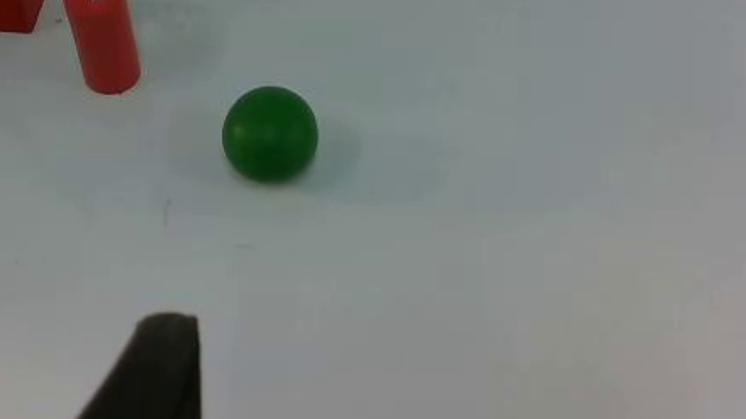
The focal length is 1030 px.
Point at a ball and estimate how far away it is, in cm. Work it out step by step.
Position in the image: (270, 126)
Edge pixels: (222, 134), (317, 134)
Size in pixels = 317 - 222 = 95 px
Actual size ≈ 4.2 cm
Depth = focal length * actual size / size in pixels = 1030 * 4.2 / 95 = 45.5 cm
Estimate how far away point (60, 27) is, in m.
0.536
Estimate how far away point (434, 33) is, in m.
0.520
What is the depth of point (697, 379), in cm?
39.4
